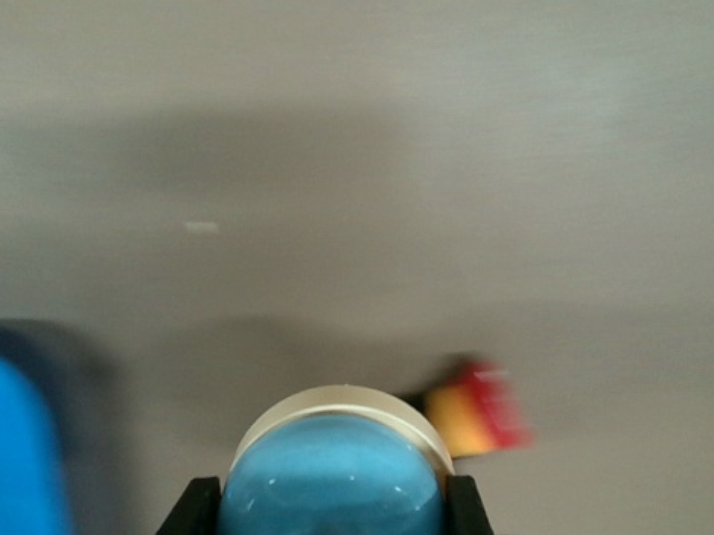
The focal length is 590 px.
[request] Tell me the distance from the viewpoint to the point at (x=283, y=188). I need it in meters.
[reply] Around 0.236 m.
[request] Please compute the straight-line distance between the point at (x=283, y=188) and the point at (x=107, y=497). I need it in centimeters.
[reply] About 16.8 cm.
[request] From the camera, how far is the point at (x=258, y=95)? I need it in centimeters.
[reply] About 22.9 cm from the camera.
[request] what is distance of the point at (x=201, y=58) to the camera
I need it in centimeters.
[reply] Approximately 22.7 cm.
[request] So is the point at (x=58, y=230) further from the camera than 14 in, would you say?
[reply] No
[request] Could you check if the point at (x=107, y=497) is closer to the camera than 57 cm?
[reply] Yes
